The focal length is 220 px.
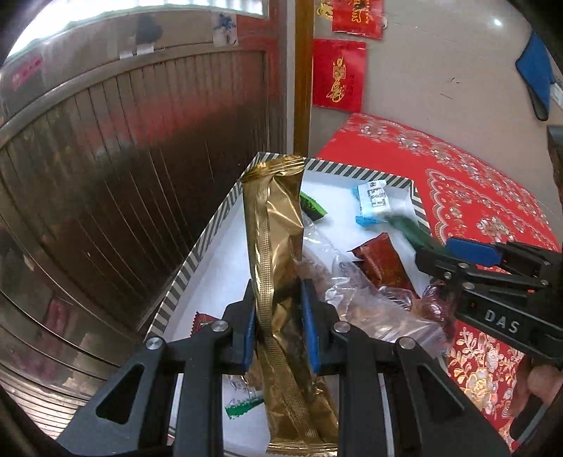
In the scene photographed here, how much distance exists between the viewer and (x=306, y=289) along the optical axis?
0.107 metres

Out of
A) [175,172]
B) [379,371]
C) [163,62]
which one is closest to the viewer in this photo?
[379,371]

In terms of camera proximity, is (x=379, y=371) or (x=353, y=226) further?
(x=353, y=226)

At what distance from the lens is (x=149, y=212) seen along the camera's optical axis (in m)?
0.320

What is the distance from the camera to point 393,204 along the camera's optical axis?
0.885 feet

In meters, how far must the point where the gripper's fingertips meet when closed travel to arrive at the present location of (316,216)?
0.125

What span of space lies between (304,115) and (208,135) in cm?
42.5

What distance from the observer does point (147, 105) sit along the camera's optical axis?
0.237 metres

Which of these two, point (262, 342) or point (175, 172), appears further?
point (175, 172)

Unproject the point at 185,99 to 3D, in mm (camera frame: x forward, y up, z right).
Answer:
(296, 229, -161)

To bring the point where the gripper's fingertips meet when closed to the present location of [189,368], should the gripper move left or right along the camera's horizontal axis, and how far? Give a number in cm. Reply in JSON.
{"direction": "left", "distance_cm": 2.8}

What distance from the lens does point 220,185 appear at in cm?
48.6

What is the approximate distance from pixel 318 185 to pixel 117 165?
29.4cm

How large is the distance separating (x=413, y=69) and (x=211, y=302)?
77.7cm

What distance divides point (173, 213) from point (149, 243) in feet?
0.243

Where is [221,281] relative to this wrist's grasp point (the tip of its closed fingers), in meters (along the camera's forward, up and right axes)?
(0.063, -0.012, -0.053)

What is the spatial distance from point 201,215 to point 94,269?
0.264m

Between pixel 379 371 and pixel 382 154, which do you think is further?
pixel 382 154

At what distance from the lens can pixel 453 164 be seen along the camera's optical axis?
398 mm

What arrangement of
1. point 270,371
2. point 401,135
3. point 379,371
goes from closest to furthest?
1. point 379,371
2. point 270,371
3. point 401,135

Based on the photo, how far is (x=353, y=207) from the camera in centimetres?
26.4

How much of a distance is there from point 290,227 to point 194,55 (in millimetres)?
366

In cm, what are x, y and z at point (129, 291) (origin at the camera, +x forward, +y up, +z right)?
(31.1, -10.7, -26.9)

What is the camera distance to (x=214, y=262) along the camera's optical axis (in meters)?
0.208

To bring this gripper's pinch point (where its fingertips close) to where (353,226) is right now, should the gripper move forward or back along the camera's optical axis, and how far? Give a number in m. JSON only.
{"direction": "forward", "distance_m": 0.111}

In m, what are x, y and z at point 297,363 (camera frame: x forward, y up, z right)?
(0.091, -0.064, 0.009)

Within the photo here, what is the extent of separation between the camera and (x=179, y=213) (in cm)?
39.6
